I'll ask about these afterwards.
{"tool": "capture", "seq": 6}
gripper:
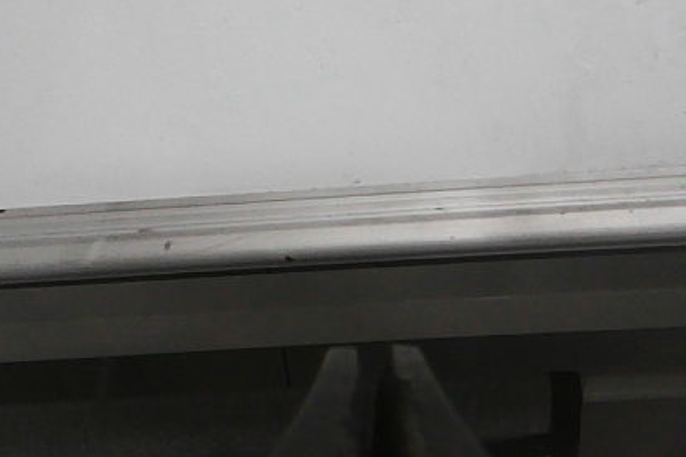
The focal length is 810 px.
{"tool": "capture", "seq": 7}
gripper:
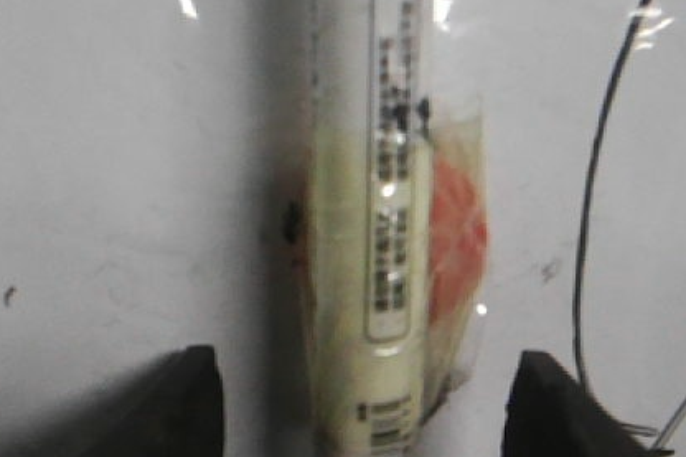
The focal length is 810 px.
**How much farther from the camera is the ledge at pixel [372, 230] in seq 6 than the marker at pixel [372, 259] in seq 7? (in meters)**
0.127 m

